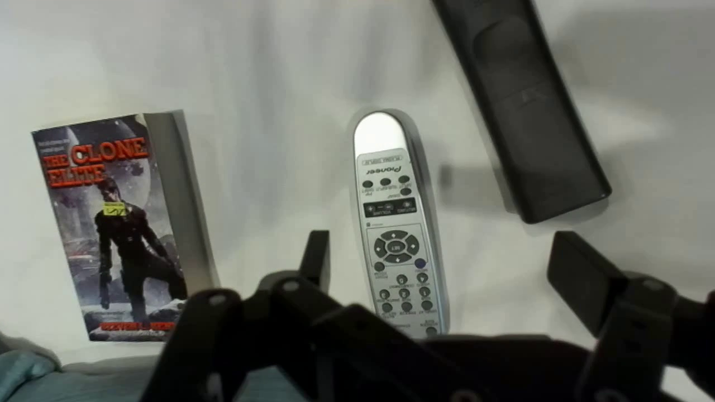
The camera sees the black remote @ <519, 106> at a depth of 0.239 m.
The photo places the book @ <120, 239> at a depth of 0.308 m.
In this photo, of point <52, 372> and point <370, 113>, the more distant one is point <52, 372>.
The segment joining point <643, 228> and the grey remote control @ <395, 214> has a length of 0.154 m.
